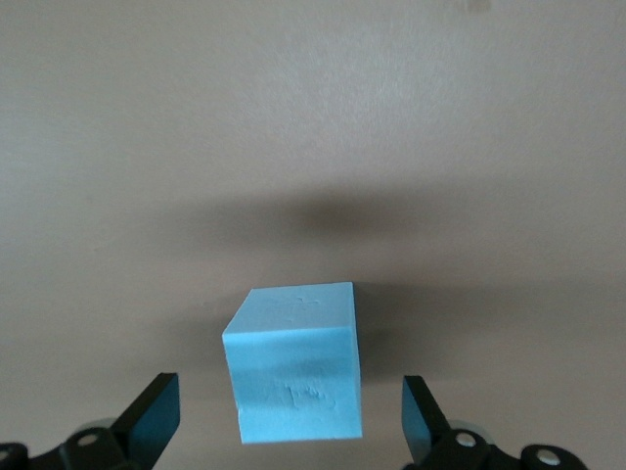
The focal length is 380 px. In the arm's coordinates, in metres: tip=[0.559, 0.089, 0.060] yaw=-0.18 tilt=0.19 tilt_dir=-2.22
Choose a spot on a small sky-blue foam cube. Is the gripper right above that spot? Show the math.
Small sky-blue foam cube: pixel (296, 364)
Spot straight below the gripper: (294, 371)
Gap right in the picture ≈ 0.001 m
Gap up in the picture ≈ 0.003 m
Picture right, in the arm's axes = (cos(yaw), sin(yaw)) = (cos(-0.18), sin(-0.18)) = (0.984, -0.179)
Picture up, in the arm's axes = (-sin(yaw), cos(yaw)) = (0.179, 0.984)
Move = gap right × picture right + gap up × picture up = 0.001 × (0.984, -0.179) + 0.003 × (0.179, 0.984) = (0.002, 0.003) m
Goal = tip + move = (0.559, 0.089) + (0.002, 0.003) = (0.561, 0.092) m
Distance to move = √(0.002² + 0.003²) = 0.004 m
Lined up (within 0.02 m)? 0.004 < 0.02, so yes
